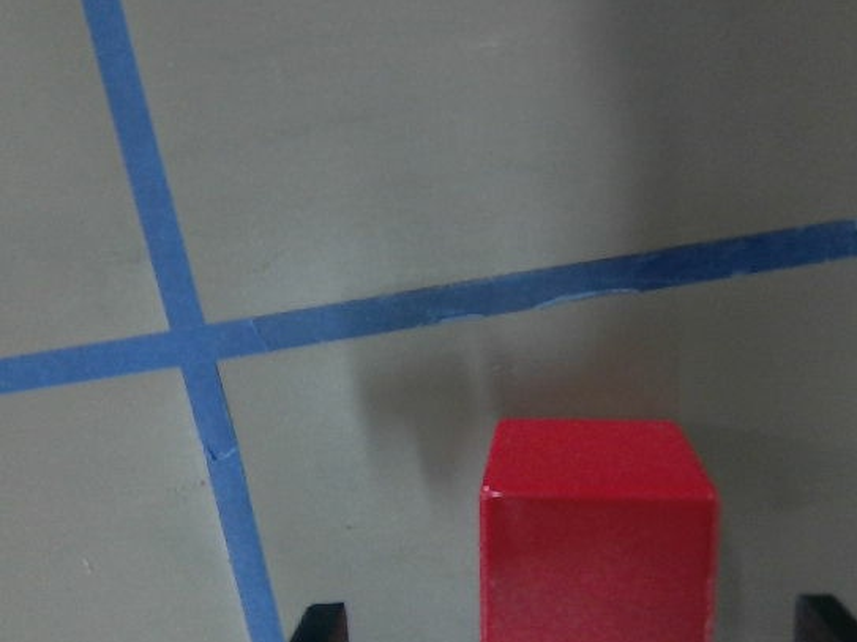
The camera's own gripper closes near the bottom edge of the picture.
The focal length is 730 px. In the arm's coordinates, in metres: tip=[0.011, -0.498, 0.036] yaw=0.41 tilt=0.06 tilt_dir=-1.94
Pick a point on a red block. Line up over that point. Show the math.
Red block: pixel (597, 508)
Spot straight below the gripper: (566, 615)
Gap right in the image ≈ 0.006 m
Gap up in the image ≈ 0.028 m
Image right, in the arm's axes = (cos(yaw), sin(yaw)) = (cos(0.41), sin(0.41)) = (0.917, 0.399)
Image up, in the arm's axes = (-sin(yaw), cos(yaw)) = (-0.399, 0.917)
Move = gap right * image right + gap up * image up = 0.006 * (0.917, 0.399) + 0.028 * (-0.399, 0.917) = (-0.006, 0.028) m
Goal = tip + move = (0.011, -0.498) + (-0.006, 0.028) = (0.005, -0.470) m
Distance to move = sqrt((-0.006)^2 + 0.028^2) = 0.029 m
Lined up before moving (within 0.02 m)? 0.029 >= 0.02, so no
